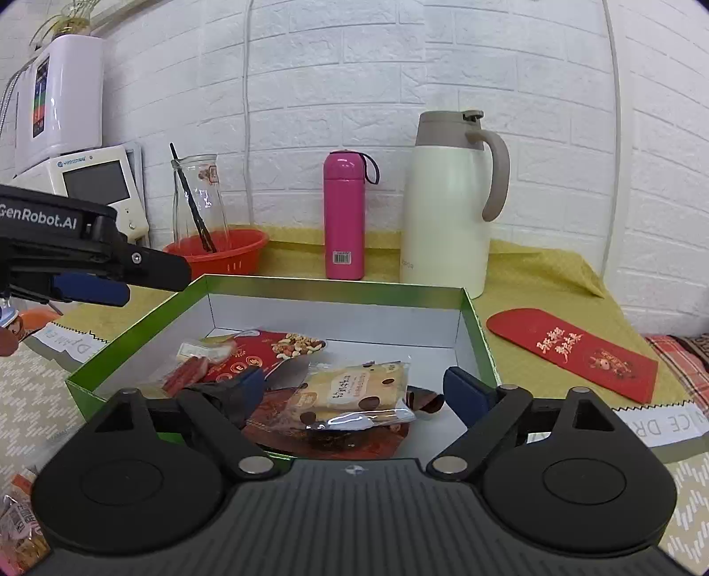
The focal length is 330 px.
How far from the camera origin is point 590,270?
48.8cm

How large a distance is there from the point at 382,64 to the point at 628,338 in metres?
0.56

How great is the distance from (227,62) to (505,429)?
69.5 cm

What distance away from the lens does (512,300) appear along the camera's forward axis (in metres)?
0.44

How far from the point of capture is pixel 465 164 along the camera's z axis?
1.271ft

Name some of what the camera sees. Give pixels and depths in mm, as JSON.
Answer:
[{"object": "green cardboard box", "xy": [482, 349], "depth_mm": 215}]

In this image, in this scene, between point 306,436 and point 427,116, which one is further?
point 427,116

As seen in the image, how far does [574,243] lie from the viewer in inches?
19.23

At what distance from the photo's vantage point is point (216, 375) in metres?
0.24

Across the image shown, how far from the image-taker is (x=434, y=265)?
441 millimetres

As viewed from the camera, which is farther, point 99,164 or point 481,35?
point 99,164

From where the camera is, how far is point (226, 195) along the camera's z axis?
599 millimetres

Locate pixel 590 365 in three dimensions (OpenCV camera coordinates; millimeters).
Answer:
(251, 83, 281)

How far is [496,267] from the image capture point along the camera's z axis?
516mm

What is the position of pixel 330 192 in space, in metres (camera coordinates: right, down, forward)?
(-0.038, -0.145, 0.481)

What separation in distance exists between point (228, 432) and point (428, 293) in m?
0.27

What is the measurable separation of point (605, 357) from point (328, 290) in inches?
12.66

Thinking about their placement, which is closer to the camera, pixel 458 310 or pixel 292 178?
pixel 458 310
